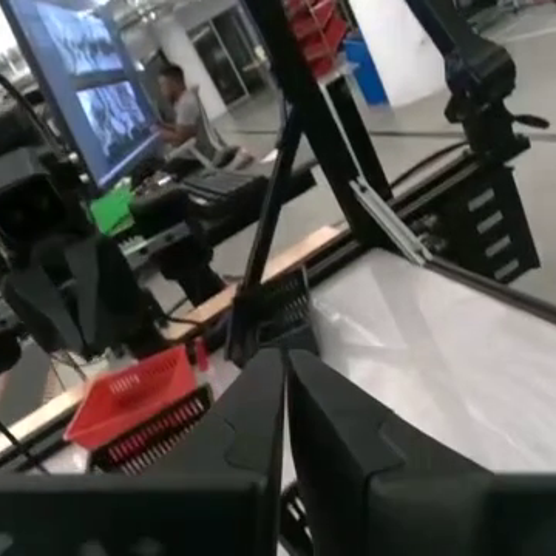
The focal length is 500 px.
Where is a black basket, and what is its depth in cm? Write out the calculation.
Pixel: (271, 323)
Opposite edges: (229, 322), (311, 310)
Size in the image = sqrt((311 - 229)^2 + (322 - 310)^2) = 83 px
True size: about 11.0 cm
Distance from the camera = focal length * true size / size in the image = 500 * 11.0 / 83 = 66.3 cm
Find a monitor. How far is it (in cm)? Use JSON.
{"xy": [65, 30], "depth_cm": 93.0}
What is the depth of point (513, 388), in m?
0.413
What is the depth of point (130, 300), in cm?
32.3
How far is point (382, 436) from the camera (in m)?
0.067
